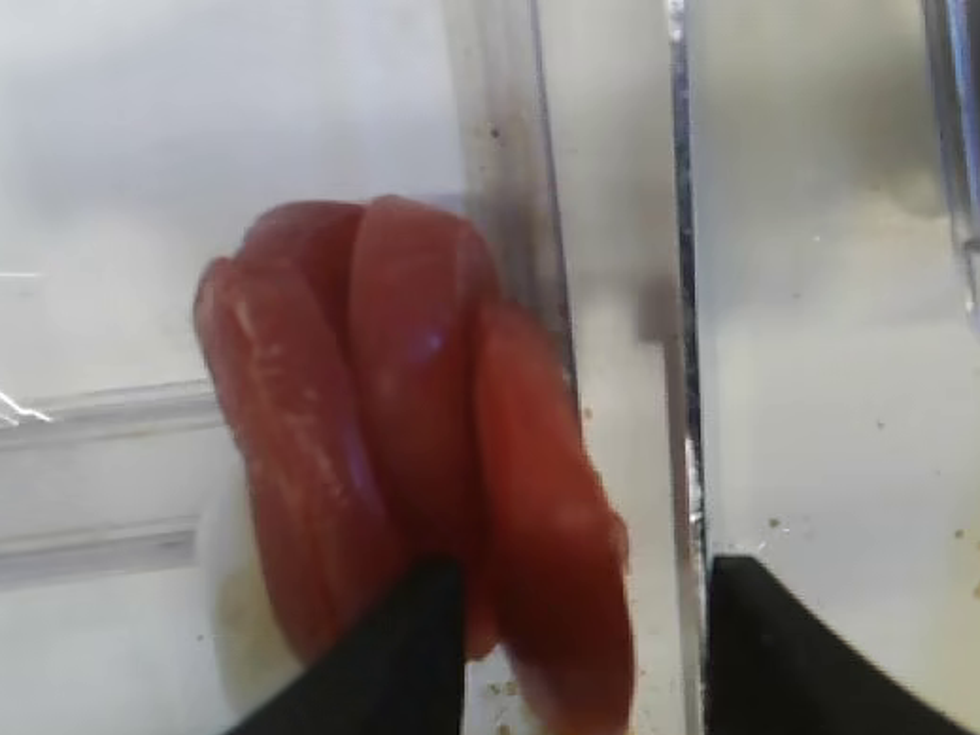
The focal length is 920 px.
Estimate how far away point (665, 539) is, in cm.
19.9
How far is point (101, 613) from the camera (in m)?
0.195
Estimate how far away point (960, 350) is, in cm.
18.8
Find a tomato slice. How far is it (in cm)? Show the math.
Location: (333, 548)
Edge pixels: (247, 465), (360, 428)
Span in pixels = √((360 − 247)² + (465 − 428)²) = 119 px
True span ≈ 1.6 cm
Depth = focal length × true span / span in pixels = 920 × 1.6 / 119 = 12.4 cm
